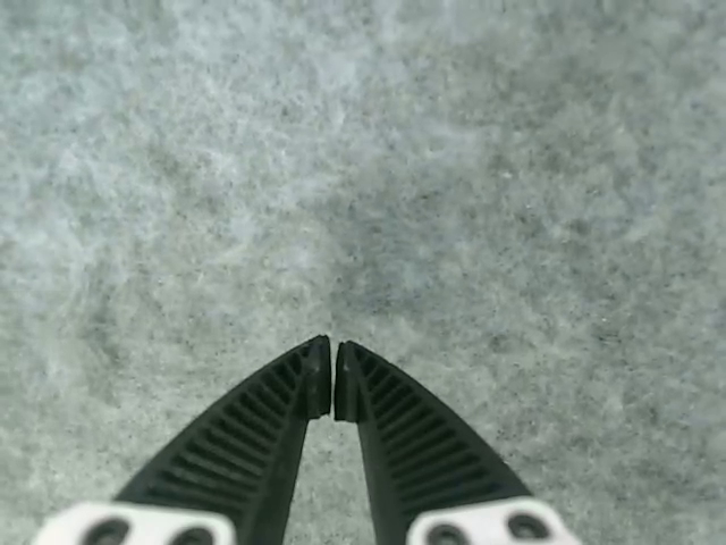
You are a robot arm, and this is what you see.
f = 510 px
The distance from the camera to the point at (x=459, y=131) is 12.8cm.
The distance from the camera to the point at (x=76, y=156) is 13.2cm.
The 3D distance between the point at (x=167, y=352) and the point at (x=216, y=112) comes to 6.5cm.
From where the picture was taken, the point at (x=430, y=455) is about 9.0cm away.
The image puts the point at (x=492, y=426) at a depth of 14.3cm.
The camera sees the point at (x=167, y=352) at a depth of 14.1cm.
